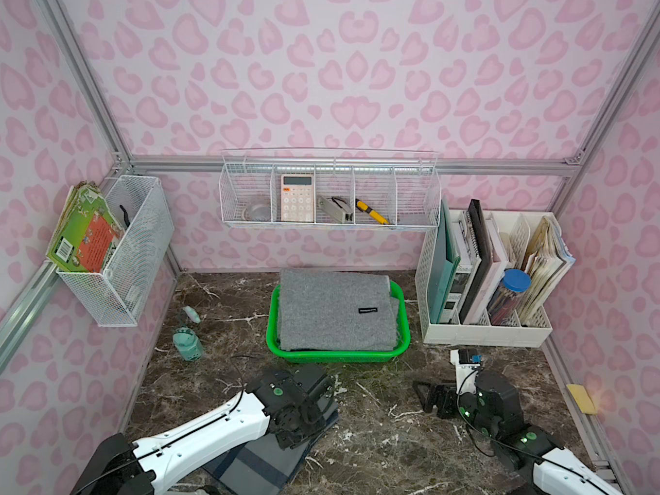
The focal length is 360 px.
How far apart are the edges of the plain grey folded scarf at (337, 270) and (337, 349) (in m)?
0.228
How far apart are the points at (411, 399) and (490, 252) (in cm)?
41.2
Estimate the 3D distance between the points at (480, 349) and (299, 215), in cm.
63.0
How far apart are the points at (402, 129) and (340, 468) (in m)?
0.837
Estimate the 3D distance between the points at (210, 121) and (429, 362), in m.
0.846
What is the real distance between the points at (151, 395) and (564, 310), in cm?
118.9
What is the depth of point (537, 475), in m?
0.565
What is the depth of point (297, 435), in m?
0.698
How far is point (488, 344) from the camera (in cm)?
103.7
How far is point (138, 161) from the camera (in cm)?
95.9
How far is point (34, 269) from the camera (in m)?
0.689
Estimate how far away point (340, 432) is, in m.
0.885
